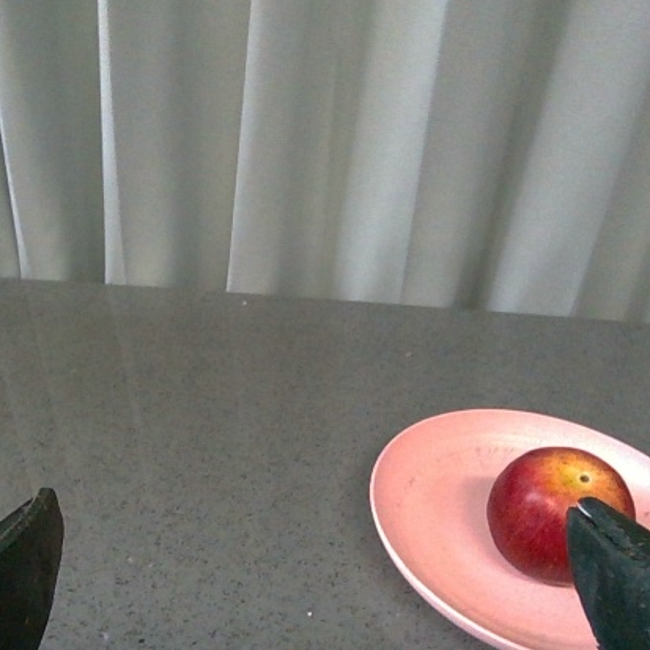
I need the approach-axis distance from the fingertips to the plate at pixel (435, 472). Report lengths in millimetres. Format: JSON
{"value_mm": 296}

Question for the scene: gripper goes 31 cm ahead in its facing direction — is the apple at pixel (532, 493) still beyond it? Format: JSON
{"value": false}

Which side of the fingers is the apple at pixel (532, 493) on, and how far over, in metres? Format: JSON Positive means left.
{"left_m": -0.156}

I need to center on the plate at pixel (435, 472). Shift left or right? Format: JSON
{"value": "right"}

